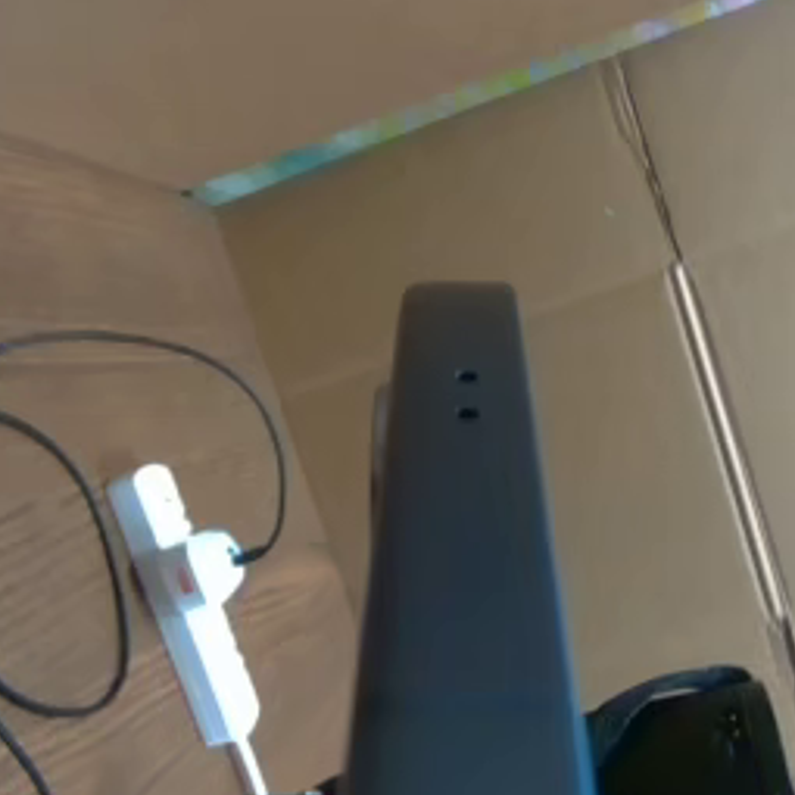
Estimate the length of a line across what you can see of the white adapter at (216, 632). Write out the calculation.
Real size ≈ 20.7 cm
Opposite edges: (150, 465), (253, 726)
Size in pixels = √((253 − 150)² + (726 − 465)²) = 281 px
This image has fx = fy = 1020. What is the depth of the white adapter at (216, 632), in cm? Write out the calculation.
Distance from the camera = focal length × real size ÷ size in pixels = 1020 × 20.7 ÷ 281 = 75.1 cm
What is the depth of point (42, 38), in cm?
60.1
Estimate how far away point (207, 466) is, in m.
0.875
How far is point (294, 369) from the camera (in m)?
1.095
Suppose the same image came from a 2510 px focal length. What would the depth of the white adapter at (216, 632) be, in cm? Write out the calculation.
Distance from the camera = focal length × real size ÷ size in pixels = 2510 × 20.7 ÷ 281 = 184.9 cm
